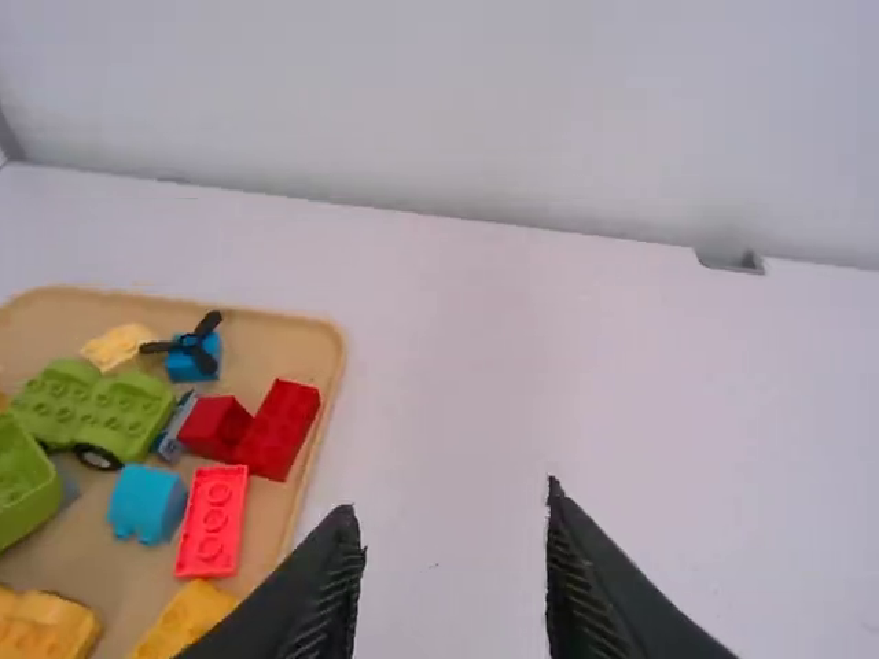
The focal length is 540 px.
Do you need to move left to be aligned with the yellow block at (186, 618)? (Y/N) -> Y
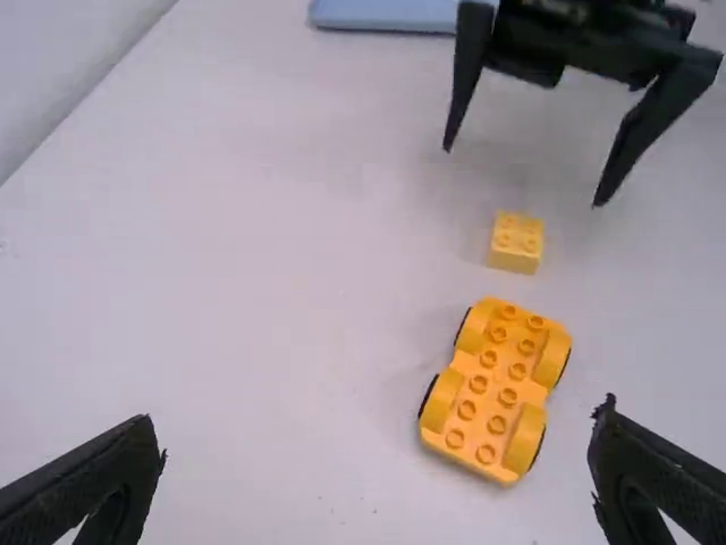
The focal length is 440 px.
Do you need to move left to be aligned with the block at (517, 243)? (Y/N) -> N
